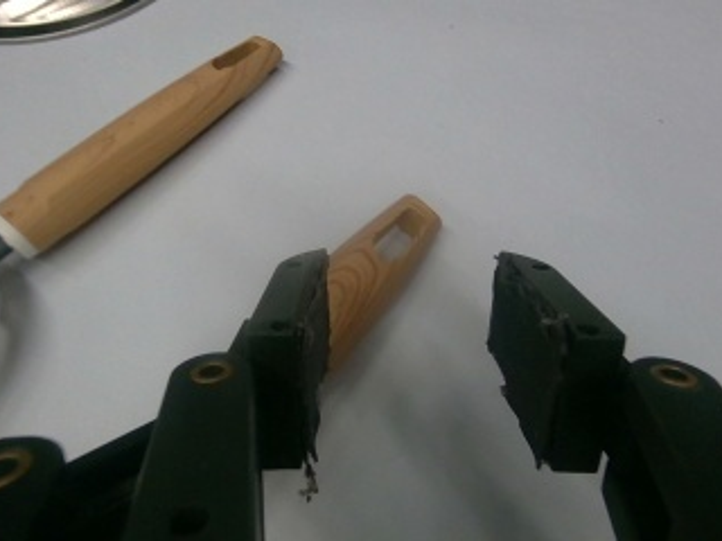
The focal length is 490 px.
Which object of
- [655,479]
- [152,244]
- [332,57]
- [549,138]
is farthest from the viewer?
[332,57]

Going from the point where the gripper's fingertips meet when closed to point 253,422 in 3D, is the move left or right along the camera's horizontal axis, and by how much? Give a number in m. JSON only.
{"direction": "left", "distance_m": 0.022}

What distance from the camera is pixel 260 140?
188 millimetres

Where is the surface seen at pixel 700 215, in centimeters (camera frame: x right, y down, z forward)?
(11.7, -1.9, 16.7)

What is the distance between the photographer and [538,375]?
79mm

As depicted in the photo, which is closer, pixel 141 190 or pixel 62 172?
pixel 62 172

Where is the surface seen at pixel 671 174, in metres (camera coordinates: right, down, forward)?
(0.112, -0.035, 0.176)

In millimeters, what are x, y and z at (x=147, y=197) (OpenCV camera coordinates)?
(-76, -26, 175)

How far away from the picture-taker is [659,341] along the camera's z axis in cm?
14.5

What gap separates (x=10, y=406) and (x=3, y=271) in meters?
0.048

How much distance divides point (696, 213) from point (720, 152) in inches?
1.32

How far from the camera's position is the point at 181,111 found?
0.177 meters

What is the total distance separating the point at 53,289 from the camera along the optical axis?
157 mm

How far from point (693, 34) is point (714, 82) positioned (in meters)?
0.031

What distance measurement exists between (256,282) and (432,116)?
9.6cm

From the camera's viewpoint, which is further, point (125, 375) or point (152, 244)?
point (152, 244)

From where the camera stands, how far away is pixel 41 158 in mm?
186

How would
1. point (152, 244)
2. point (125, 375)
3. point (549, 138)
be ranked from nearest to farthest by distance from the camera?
point (125, 375)
point (152, 244)
point (549, 138)

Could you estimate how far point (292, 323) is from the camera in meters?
0.075

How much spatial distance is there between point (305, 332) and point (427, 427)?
7.1 cm

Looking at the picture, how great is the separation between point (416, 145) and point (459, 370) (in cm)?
8.8

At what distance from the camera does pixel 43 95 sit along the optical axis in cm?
20.3

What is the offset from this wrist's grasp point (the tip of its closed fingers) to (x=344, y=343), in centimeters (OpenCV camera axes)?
(-1.4, 1.4, 2.2)

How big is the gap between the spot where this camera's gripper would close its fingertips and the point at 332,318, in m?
0.026

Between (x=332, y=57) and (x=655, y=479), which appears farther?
(x=332, y=57)

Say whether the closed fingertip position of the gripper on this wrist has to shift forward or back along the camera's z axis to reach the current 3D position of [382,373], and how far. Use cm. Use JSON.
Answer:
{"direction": "forward", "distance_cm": 2.9}

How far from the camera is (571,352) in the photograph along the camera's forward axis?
7.1 cm
